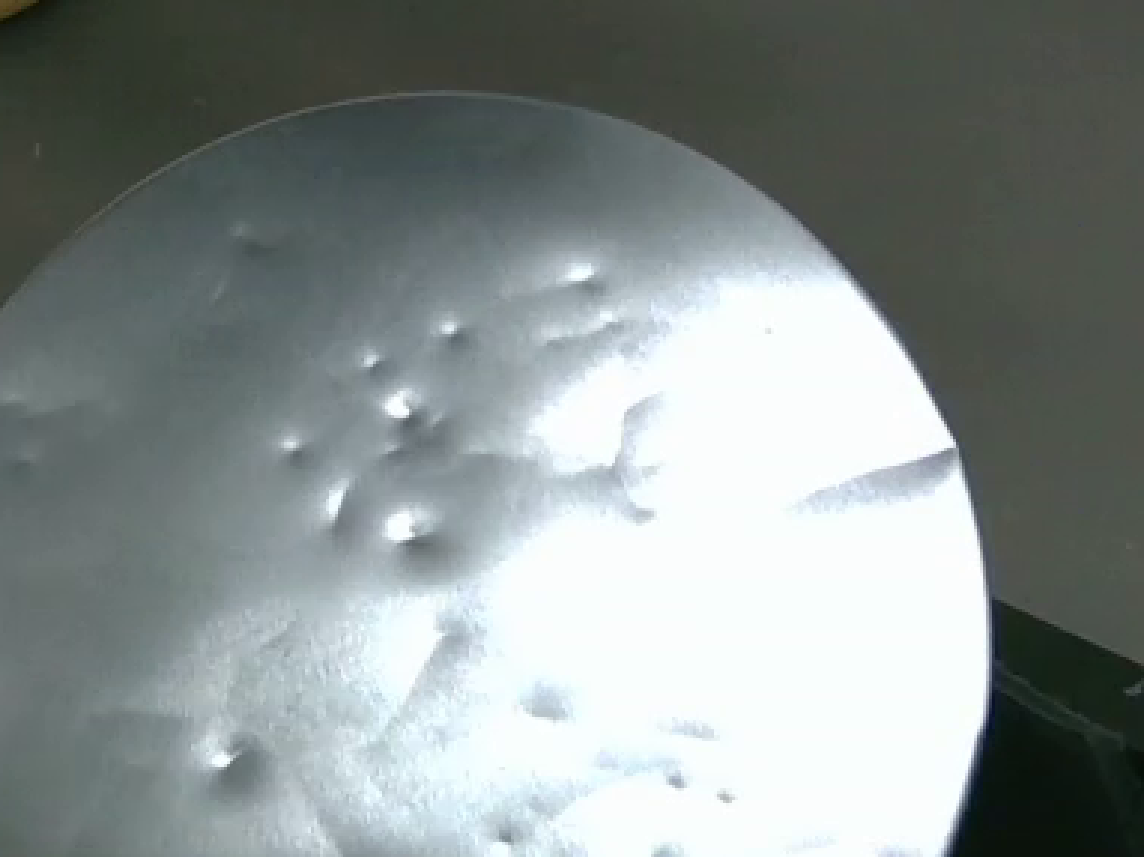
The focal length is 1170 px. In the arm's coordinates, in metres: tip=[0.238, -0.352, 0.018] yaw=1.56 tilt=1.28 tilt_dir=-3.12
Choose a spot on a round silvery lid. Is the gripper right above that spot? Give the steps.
Round silvery lid: at (431, 622)
Where the gripper would land: (431, 522)
Gap right in the picture ≈ 0.007 m
Gap up in the picture ≈ -0.026 m
Picture right, in the arm's axes = (cos(yaw), sin(yaw)) = (cos(1.56), sin(1.56)) = (0.011, 1.000)
Picture up, in the arm's axes = (-sin(yaw), cos(yaw)) = (-1.000, 0.011)
Move = gap right · picture right + gap up · picture up = 0.007 · (0.011, 1.000) + (-0.026) · (-1.000, 0.011) = (0.026, 0.007) m
Target = tip + move = (0.238, -0.352) + (0.026, 0.007) = (0.264, -0.345) m
Length of the move = √(0.026² + 0.007²) = 0.027 m
Lined up (within 0.02 m)? 0.027 ≥ 0.02, so no
